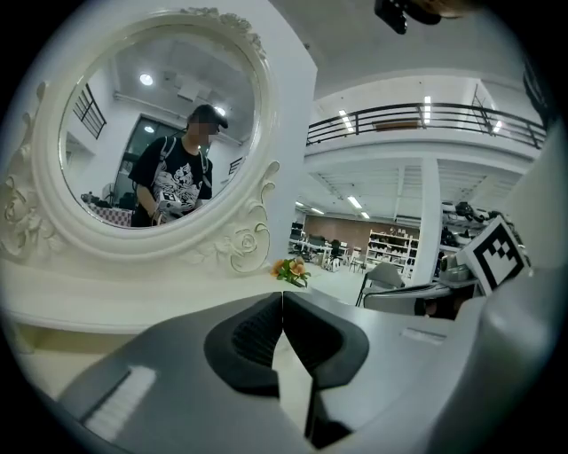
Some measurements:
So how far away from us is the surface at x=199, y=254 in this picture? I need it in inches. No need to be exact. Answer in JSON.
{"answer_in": 10}

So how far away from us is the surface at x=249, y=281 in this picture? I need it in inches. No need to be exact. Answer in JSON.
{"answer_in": 12}

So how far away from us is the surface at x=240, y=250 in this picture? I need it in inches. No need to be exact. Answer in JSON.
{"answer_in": 11}

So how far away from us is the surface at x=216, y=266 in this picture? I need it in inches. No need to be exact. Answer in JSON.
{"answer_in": 11}

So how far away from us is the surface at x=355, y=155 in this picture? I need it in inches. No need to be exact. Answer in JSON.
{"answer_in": 84}

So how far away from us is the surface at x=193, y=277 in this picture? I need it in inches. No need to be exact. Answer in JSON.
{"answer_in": 9}

